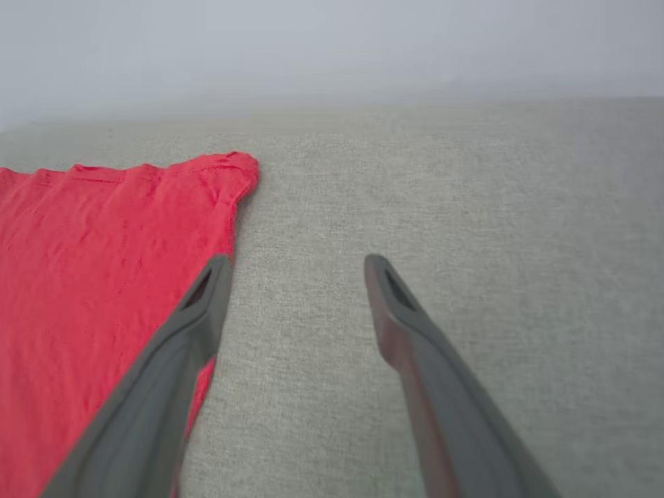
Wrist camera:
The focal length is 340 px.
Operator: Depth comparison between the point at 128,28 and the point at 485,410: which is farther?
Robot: point at 128,28
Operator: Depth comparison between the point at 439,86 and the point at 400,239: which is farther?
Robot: point at 439,86
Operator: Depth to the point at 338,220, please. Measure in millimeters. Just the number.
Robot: 250
